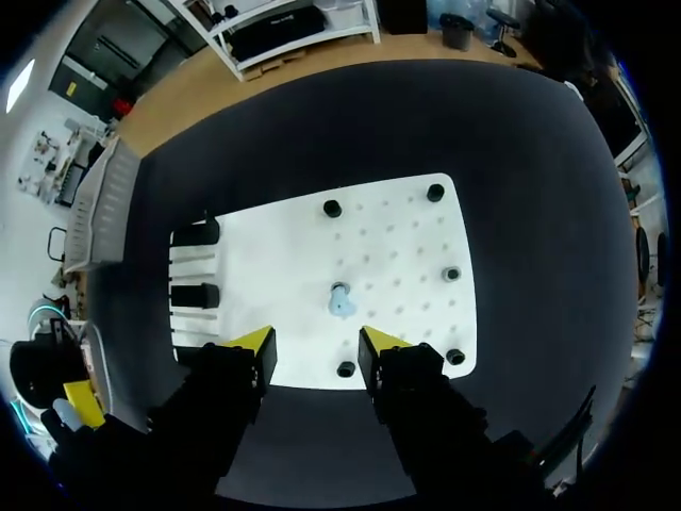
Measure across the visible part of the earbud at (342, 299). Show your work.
Real size: about 2.6 cm
Opposite edges: (342, 282), (342, 317)
Apparent size = 317 - 282 = 35 px
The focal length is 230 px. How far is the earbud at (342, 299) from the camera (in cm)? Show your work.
Distance from the camera = focal length * real size / apparent size = 230 * 2.6 / 35 = 17.1 cm
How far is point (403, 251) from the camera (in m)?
0.158
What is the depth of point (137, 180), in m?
0.302
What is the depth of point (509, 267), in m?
0.136
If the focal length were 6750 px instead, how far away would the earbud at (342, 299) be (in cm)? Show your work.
Distance from the camera = focal length * real size / apparent size = 6750 * 2.6 / 35 = 501.4 cm
